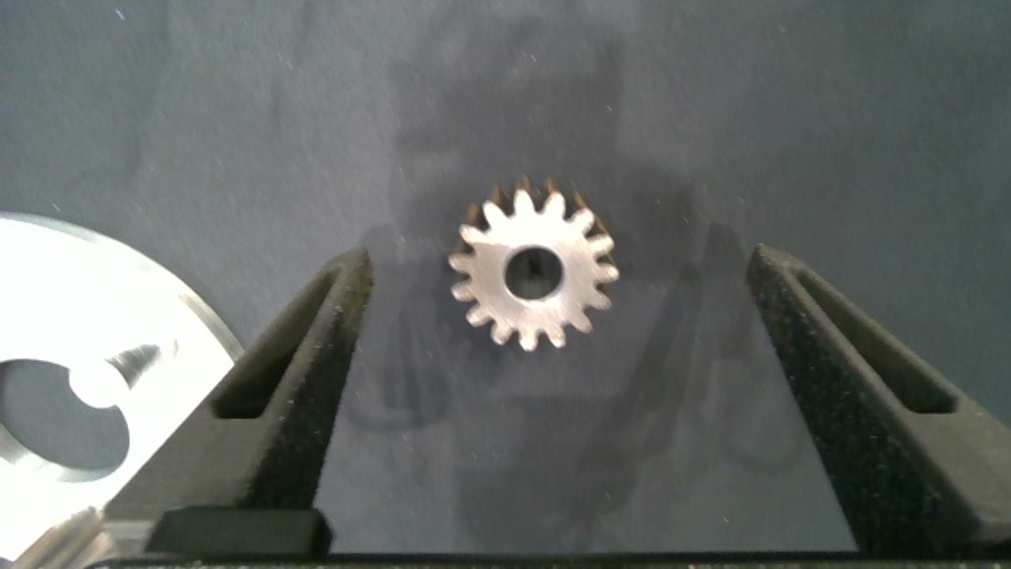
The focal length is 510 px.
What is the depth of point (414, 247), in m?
0.154
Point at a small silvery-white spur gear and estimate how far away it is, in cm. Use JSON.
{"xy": [534, 269], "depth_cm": 15.5}
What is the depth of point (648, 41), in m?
0.134
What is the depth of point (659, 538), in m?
0.194
